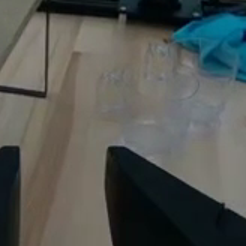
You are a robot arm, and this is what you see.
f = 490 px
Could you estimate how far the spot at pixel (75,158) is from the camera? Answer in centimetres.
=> Looks like 51.8 centimetres.
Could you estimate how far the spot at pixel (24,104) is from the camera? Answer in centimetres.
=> Looks like 58.5 centimetres.
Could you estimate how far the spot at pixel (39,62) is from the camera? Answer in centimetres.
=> Looks like 66.7 centimetres.
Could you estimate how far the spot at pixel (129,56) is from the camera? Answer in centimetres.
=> Looks like 70.7 centimetres.
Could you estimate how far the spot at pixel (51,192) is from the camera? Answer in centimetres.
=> Looks like 47.4 centimetres.
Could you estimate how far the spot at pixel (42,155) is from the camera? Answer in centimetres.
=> Looks like 51.6 centimetres.
